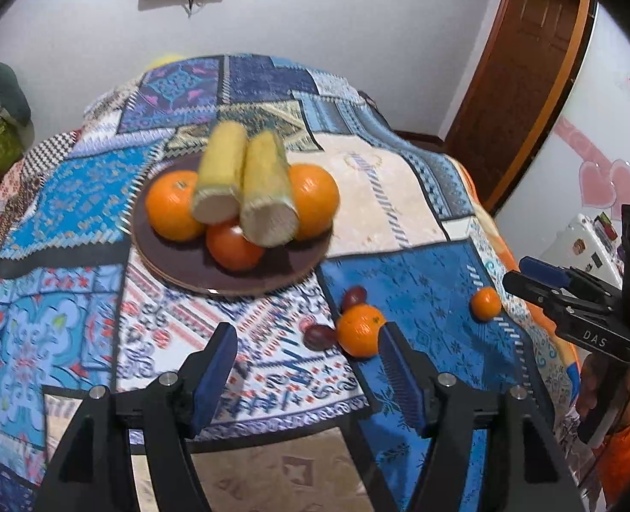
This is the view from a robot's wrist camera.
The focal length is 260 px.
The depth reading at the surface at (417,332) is 20.4 cm.
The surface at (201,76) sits 43.2 cm from the camera.
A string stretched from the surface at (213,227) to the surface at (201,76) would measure 47.4 cm.
